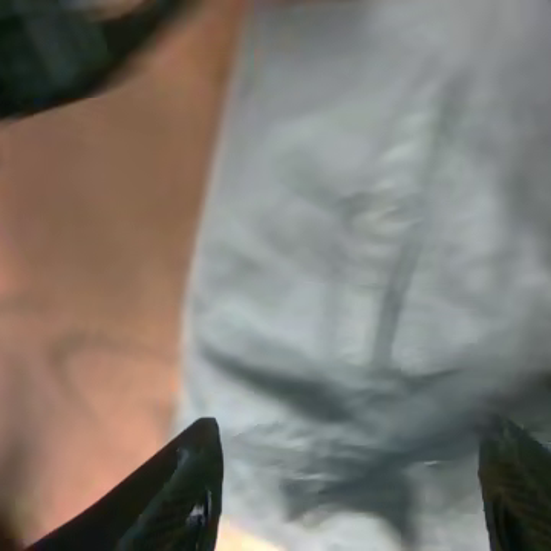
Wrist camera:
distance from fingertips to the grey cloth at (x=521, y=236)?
17.1 cm in a straight line.
